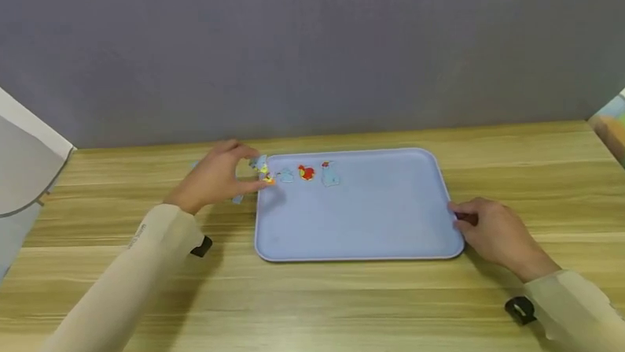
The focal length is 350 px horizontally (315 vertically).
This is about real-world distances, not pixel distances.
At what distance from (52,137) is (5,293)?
307 millimetres

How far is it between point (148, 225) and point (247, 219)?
184 millimetres

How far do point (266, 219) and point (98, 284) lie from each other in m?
0.27

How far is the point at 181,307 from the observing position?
506 mm

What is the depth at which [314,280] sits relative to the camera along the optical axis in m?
0.52

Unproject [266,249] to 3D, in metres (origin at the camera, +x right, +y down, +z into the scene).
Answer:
(-0.072, 0.123, 0.547)

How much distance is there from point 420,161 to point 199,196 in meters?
0.38

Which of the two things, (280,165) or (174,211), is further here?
(280,165)

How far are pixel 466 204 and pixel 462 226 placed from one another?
0.115 feet

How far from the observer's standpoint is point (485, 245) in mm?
462

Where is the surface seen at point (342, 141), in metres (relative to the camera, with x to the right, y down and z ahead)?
(0.058, -0.077, 0.717)

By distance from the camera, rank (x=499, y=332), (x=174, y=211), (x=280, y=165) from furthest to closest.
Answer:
1. (x=280, y=165)
2. (x=499, y=332)
3. (x=174, y=211)

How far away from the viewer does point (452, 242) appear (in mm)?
536

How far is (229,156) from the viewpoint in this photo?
49.3 cm

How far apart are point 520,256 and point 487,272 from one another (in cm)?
9.7

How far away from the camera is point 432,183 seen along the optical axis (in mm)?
602

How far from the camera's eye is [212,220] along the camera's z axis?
583 millimetres

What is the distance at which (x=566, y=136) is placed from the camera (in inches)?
25.66

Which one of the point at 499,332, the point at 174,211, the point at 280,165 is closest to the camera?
the point at 174,211

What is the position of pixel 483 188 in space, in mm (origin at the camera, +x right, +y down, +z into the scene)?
(263, 20, 582)

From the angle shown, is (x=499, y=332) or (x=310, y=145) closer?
(x=499, y=332)

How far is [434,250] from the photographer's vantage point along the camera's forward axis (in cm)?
53.3

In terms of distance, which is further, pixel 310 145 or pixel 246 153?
pixel 310 145
